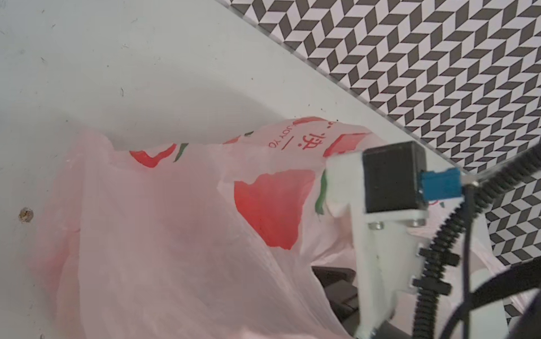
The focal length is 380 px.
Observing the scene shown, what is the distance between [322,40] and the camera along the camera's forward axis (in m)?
0.66

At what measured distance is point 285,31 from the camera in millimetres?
638

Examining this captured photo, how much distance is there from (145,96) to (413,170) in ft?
1.01

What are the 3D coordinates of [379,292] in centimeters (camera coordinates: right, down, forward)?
(5.7, 6.2, 20.2)

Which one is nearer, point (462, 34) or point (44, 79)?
point (44, 79)

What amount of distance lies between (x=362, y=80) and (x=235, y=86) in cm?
29.3

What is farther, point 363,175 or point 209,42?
point 209,42

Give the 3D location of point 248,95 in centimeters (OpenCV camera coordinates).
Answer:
(-3.1, -8.8, 53.4)

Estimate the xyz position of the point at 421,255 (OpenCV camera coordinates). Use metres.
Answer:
(0.076, 0.042, 0.201)

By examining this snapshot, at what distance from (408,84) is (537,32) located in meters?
0.19

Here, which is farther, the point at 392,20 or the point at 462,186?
the point at 392,20

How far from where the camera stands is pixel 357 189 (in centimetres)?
20.8

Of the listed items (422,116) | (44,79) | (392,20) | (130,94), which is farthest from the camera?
(422,116)

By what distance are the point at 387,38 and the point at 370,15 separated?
0.05 m

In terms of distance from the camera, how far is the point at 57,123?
1.107ft

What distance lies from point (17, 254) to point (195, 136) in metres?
0.23

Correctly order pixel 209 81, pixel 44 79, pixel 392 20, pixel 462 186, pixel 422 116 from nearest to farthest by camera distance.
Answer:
1. pixel 462 186
2. pixel 44 79
3. pixel 209 81
4. pixel 392 20
5. pixel 422 116

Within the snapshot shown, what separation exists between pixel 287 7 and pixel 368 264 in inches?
19.22

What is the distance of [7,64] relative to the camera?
332mm

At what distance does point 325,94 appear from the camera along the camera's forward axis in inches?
25.89

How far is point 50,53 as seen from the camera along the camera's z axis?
1.196ft

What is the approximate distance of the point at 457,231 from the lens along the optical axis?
193mm

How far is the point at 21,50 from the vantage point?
1.137 ft
